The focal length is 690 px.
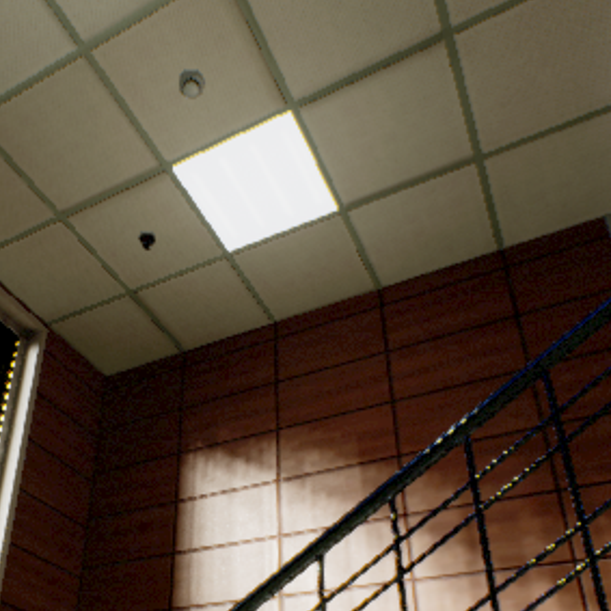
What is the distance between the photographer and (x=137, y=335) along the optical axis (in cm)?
679

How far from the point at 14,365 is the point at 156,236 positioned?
1.86 metres

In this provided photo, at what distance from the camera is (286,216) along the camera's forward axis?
19.1 feet

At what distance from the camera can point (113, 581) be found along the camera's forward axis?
18.5 ft

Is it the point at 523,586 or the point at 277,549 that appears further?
the point at 277,549

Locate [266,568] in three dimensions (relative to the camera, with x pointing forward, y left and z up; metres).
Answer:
(5.21, 0.30, -2.08)

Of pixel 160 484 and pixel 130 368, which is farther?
pixel 130 368

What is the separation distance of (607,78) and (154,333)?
13.2 feet

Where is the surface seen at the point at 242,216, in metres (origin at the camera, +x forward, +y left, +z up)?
(5.79, 0.54, 0.66)

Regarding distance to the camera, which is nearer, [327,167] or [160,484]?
[327,167]

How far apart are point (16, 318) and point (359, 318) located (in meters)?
3.18

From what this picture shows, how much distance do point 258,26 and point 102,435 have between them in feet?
13.2

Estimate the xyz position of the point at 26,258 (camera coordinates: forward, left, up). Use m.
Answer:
(5.91, 2.44, 0.42)

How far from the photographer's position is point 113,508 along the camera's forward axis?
242 inches

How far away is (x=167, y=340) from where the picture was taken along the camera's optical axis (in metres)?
6.88

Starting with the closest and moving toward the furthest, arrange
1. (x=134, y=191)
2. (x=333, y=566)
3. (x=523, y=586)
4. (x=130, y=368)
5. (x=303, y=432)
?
(x=523, y=586) < (x=333, y=566) < (x=134, y=191) < (x=303, y=432) < (x=130, y=368)

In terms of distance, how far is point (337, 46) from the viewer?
4.86 metres

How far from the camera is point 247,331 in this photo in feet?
22.6

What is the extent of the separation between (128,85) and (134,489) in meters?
3.43

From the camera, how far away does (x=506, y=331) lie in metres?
5.80

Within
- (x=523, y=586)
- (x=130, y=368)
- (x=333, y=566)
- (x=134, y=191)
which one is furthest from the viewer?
(x=130, y=368)

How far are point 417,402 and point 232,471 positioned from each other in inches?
65.0

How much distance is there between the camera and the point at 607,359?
5.35 meters
